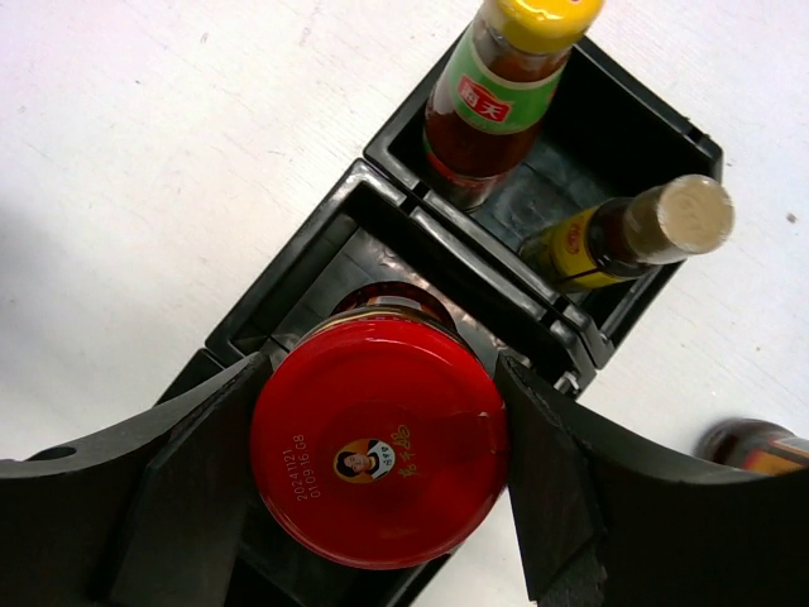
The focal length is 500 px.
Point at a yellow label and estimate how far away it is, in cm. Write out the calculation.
Location: (563, 249)
Endpoints: (563, 222), (587, 289)
Span in pixels = sqrt((587 - 563)^2 + (289 - 222)^2) = 71 px
Actual span: about 3.5 cm
Depth = focal length * actual span / span in pixels = 500 * 3.5 / 71 = 24.6 cm
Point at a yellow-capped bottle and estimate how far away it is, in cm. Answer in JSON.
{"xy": [496, 87], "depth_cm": 16.6}
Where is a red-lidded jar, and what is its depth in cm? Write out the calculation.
Location: (381, 433)
Endpoints: (289, 532), (471, 351)
Span in pixels = sqrt((471 - 289)^2 + (532 - 351)^2) = 257 px
Actual span: about 6.2 cm
Depth = focal length * actual span / span in pixels = 500 * 6.2 / 257 = 12.1 cm
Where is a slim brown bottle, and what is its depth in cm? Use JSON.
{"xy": [754, 445], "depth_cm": 28.5}
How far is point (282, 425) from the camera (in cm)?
11.6
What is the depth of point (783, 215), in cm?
32.8
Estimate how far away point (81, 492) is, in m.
0.063
